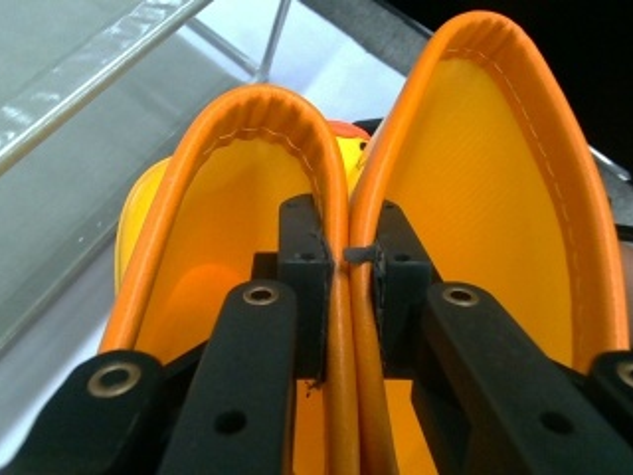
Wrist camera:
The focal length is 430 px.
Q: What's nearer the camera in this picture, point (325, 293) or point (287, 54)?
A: Of the two, point (325, 293) and point (287, 54), the one nearest the camera is point (325, 293).
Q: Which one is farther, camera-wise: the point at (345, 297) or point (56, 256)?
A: Between the point at (345, 297) and point (56, 256), the greater distance from the camera belongs to point (56, 256).
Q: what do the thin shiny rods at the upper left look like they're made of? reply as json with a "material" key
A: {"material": "metal"}
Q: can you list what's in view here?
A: i can see two orange padded fingers with stitched edges, black bracket-like parts with holes, something yellow behind them, thin metal rods and a pale surface.
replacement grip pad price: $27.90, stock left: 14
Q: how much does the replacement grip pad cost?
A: $27.90
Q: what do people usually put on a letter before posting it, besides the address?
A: a postage stamp
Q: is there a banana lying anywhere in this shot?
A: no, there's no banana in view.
